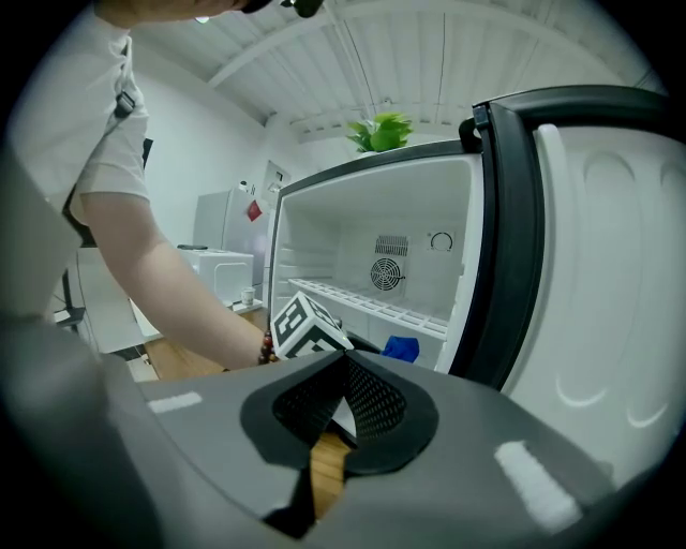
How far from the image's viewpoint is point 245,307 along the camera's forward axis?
73.6cm

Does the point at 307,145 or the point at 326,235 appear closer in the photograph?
the point at 326,235

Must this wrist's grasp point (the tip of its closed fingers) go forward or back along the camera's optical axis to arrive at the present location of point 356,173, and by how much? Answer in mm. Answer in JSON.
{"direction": "forward", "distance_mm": 102}

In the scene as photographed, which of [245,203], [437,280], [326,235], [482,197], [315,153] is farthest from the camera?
[315,153]

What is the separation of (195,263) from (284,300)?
542 mm

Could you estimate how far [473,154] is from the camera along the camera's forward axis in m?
0.115

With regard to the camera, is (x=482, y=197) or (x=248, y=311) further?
(x=248, y=311)

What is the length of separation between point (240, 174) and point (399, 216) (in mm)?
2024

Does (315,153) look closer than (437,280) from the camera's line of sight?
No

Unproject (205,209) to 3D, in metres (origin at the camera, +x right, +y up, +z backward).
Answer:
(-1.274, 0.554, -1.138)

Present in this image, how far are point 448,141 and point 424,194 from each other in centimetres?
8.8

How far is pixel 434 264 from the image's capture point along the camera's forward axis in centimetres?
32.7

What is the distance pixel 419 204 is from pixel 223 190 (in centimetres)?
197.0

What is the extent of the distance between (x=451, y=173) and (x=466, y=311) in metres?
0.145

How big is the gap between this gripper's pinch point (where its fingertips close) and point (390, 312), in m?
0.156

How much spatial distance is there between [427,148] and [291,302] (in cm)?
25.2

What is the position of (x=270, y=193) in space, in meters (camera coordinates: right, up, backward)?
(-0.994, 1.018, -1.900)

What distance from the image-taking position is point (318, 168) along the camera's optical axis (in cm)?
278.7

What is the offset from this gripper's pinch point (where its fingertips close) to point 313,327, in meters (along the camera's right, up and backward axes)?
(-0.028, -0.007, -0.058)

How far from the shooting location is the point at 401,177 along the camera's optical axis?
0.186 metres

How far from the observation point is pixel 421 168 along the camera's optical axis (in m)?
0.158

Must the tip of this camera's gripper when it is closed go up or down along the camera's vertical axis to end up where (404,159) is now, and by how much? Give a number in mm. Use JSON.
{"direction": "up", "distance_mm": 185}

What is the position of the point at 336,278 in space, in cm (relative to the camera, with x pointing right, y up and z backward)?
(-3.2, -2.3, -50.6)

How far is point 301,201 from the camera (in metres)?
0.335

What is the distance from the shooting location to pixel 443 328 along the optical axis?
0.625 ft

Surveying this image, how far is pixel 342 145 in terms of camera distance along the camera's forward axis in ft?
7.574

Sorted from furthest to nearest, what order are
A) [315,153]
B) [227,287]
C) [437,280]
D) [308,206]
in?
[315,153] > [227,287] > [308,206] > [437,280]
